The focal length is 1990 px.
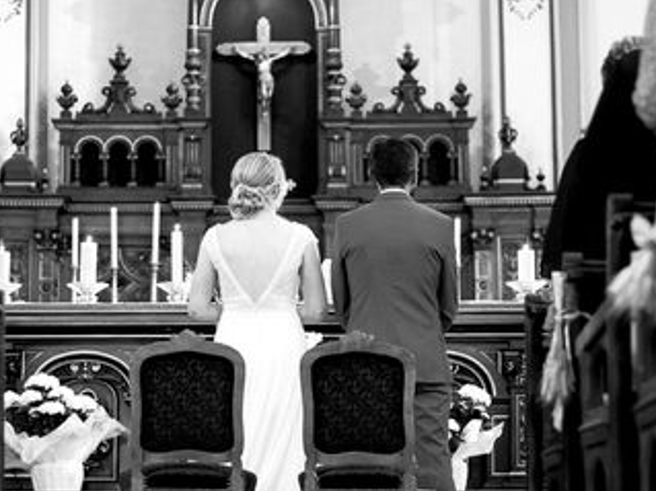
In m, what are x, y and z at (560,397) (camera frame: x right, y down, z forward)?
(0.64, 0.42, 5.53)

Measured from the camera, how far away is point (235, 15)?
11.9 m

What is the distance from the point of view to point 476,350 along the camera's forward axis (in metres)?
9.16

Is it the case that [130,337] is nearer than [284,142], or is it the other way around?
[130,337]

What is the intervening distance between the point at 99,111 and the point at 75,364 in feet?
8.90

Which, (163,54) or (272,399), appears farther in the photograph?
(163,54)

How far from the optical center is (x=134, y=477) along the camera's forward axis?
6.69 metres

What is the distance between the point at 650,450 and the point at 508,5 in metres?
7.80

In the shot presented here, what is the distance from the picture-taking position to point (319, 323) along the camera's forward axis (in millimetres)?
8559

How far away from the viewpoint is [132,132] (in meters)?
11.5

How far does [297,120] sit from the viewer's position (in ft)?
38.7

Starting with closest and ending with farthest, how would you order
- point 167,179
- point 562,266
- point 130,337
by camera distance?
point 562,266 → point 130,337 → point 167,179

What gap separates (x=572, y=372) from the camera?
5.51 meters

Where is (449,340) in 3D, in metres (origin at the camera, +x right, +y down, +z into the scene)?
(0.55, 0.43, 9.12)

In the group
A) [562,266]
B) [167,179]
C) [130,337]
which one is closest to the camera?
[562,266]

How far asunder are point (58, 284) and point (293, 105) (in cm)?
178

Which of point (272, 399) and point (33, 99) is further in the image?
point (33, 99)

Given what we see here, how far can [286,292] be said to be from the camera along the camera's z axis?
7.09 meters

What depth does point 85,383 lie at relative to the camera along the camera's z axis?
9.07m

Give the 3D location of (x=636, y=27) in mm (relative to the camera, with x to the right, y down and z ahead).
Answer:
(1822, -1288, 11791)

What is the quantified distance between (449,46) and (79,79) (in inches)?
87.3

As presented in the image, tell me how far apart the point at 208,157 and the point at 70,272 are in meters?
1.03

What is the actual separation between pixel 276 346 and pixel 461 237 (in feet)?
14.2
